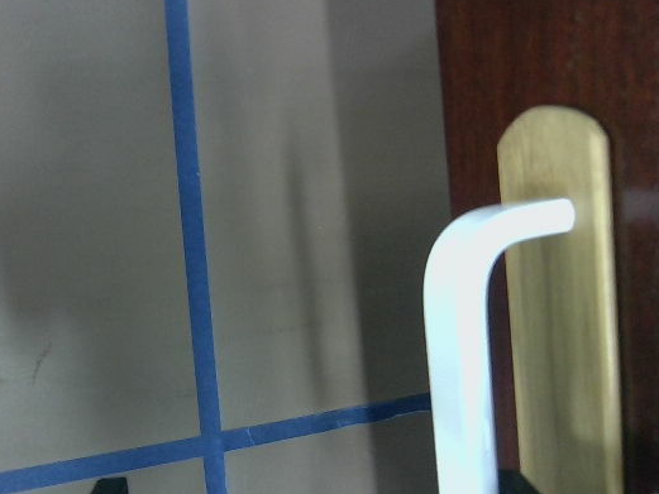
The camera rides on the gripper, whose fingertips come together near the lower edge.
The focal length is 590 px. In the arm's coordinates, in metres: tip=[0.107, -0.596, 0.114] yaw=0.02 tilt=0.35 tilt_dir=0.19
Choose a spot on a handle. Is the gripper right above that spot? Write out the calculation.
Handle: at (466, 391)
Spot straight below the gripper: (200, 389)
Offset right in the picture ≈ 0.021 m
Offset up in the picture ≈ 0.035 m
Picture right, in the arm's axes = (cos(yaw), sin(yaw)) = (cos(0.02), sin(0.02)) = (1.000, 0.020)
Picture up, in the arm's axes = (-sin(yaw), cos(yaw)) = (-0.020, 1.000)
Move = offset right × picture right + offset up × picture up = 0.021 × (1.000, 0.020) + 0.035 × (-0.020, 1.000) = (0.020, 0.035) m
Goal = tip + move = (0.107, -0.596) + (0.020, 0.035) = (0.127, -0.561) m
Distance to move = √(0.020² + 0.035²) = 0.040 m
Lined up (within 0.02 m)? 0.040 ≥ 0.02, so no
